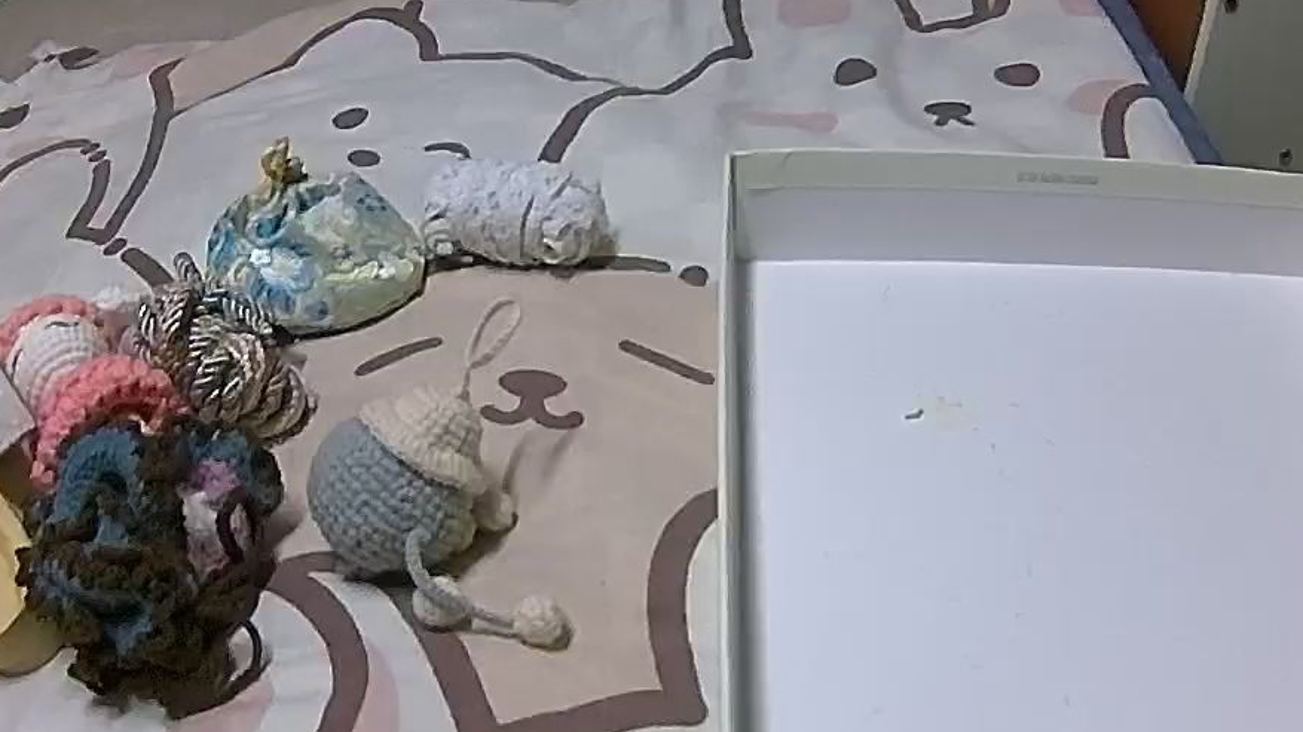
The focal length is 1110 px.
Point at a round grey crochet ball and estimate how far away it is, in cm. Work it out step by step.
Pixel: (364, 498)
Opposite edges: (310, 464), (446, 560)
Apparent size = sqrt((446 - 310)**2 + (560 - 464)**2) = 166 px
Actual size ~ 5.0 cm
Depth = focal length * actual size / apparent size = 1110 * 5.0 / 166 = 33.4 cm
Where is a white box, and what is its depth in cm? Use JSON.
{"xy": [1149, 471], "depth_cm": 35.2}
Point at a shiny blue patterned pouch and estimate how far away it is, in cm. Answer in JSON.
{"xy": [323, 257], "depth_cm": 41.1}
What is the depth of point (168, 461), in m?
0.302
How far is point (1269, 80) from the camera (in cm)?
47.8
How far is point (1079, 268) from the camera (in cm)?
43.1
